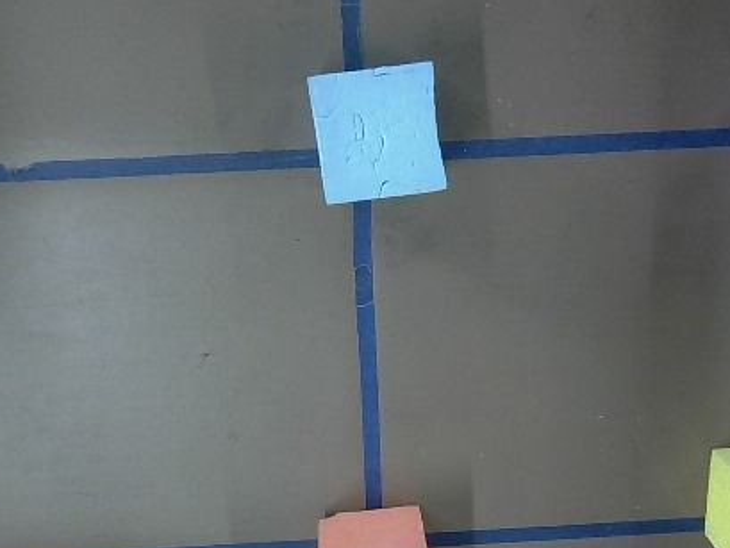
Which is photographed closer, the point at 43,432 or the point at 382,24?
the point at 382,24

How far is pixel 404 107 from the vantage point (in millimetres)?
390

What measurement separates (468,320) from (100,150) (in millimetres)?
222

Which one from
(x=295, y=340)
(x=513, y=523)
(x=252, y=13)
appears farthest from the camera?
(x=513, y=523)

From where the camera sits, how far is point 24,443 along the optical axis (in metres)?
0.487

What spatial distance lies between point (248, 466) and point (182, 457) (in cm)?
3.9

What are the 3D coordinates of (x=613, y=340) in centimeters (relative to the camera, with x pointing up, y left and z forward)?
(-3.9, -14.4, 48.1)

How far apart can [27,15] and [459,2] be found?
0.221 meters

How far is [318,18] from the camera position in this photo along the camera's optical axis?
1.426ft

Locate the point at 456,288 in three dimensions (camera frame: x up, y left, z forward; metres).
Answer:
(-0.008, -0.052, 0.471)

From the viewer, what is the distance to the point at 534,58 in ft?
1.449

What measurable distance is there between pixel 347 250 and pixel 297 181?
0.047 m

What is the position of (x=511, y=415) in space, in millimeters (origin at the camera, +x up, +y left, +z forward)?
(-84, -87, 490)

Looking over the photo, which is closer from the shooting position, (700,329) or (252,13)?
(252,13)

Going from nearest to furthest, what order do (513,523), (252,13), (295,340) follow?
(252,13), (295,340), (513,523)

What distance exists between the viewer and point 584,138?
0.452 metres

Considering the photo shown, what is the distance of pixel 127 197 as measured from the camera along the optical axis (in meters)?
0.454

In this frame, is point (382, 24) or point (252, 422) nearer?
point (382, 24)

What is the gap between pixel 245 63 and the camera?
43.9 cm

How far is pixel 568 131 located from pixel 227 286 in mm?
206

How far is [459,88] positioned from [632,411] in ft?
0.710

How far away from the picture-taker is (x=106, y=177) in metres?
0.451

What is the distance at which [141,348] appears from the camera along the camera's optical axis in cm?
47.5
